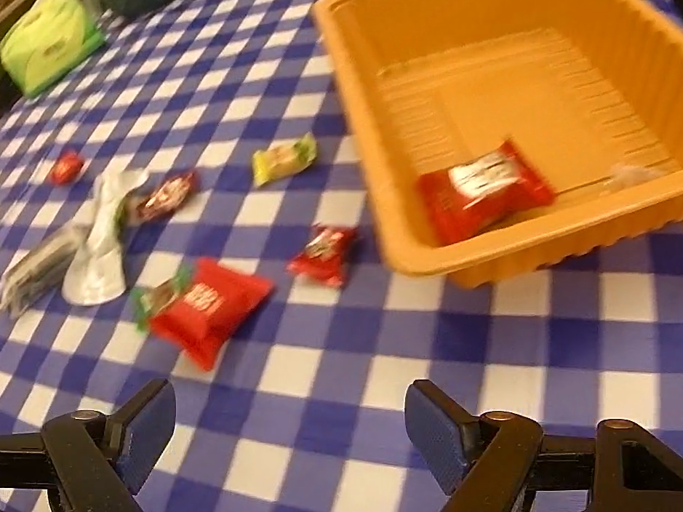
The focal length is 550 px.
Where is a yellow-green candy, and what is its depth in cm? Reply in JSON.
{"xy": [284, 158], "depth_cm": 37.2}
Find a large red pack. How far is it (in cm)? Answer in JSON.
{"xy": [212, 310], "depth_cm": 29.4}
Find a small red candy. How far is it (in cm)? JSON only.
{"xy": [324, 251], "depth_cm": 30.2}
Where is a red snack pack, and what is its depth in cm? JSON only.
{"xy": [485, 188], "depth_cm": 26.9}
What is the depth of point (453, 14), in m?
0.384
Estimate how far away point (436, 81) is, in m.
0.383
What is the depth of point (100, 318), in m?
0.353
